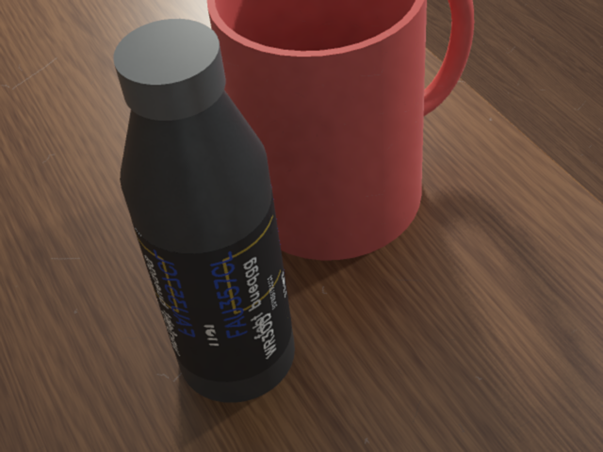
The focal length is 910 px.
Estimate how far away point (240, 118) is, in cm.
27.9
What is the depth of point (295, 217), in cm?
38.1
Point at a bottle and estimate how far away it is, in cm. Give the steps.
Position in the image: (203, 213)
Edges: (135, 231), (271, 188)
Apparent size = sqrt((271 - 135)^2 + (231 - 188)^2) = 143 px
True size: about 4.6 cm
Depth = focal length * true size / apparent size = 910 * 4.6 / 143 = 29.3 cm
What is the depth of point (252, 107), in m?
0.345
